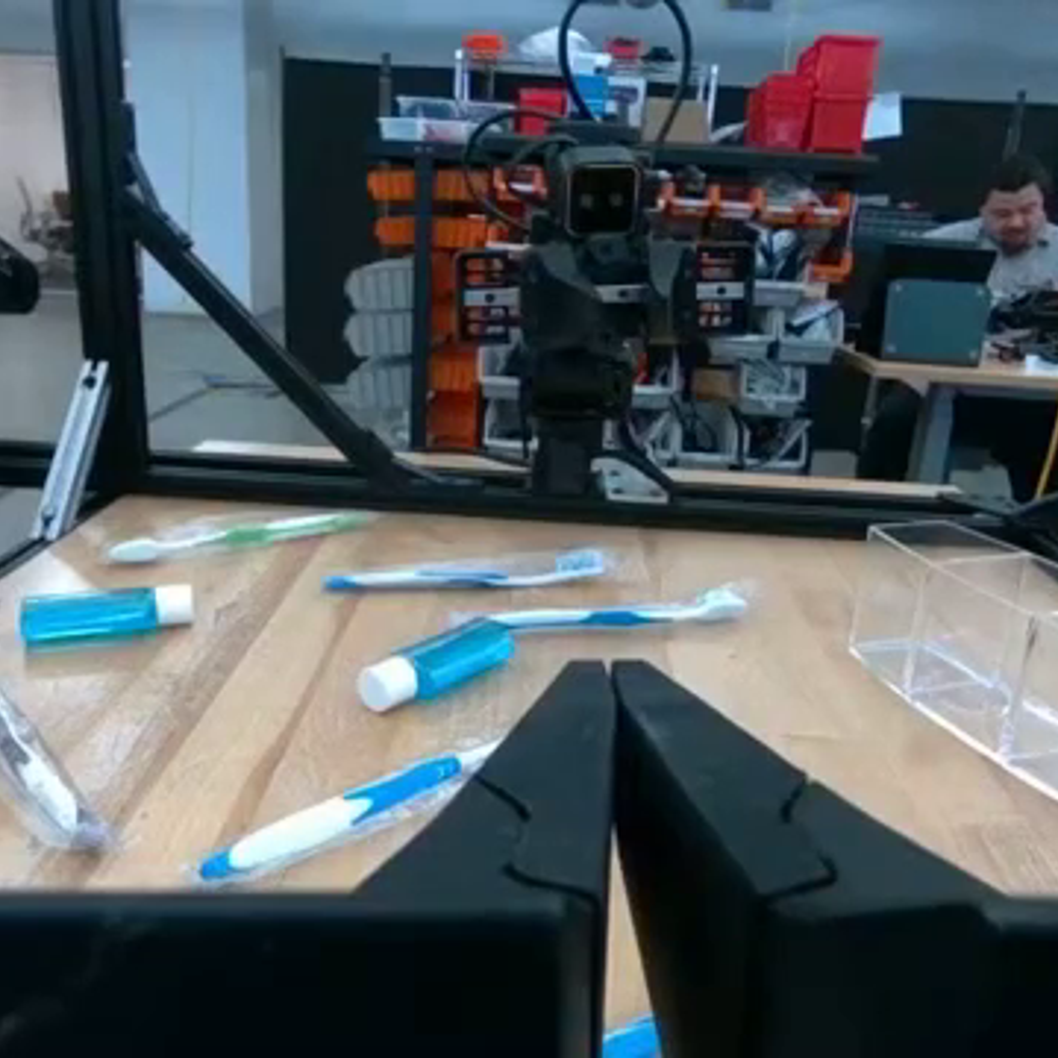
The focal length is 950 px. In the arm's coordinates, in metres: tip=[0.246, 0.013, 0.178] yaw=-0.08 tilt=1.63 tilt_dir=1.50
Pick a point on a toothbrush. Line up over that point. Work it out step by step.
Toothbrush: pixel (342, 818)
Going straight down, the gripper lands: below the picture
Error right in the picture ≈ -0.071 m
Error up in the picture ≈ 0.225 m
Picture right, in the arm's axes = (cos(yaw), sin(yaw)) = (cos(-0.08), sin(-0.08)) = (0.997, -0.080)
Picture up, in the arm's axes = (-sin(yaw), cos(yaw)) = (0.080, 0.997)
Move = error right * picture right + error up * picture up = -0.071 * (0.997, -0.080) + 0.225 * (0.080, 0.997) = (-0.053, 0.230) m
Target = tip + move = (0.246, 0.013) + (-0.053, 0.230) = (0.193, 0.243) m
Distance to move = sqrt((-0.053)^2 + 0.230^2) = 0.236 m
Lined up already (within 0.02 m)? 0.236 >= 0.02, so no
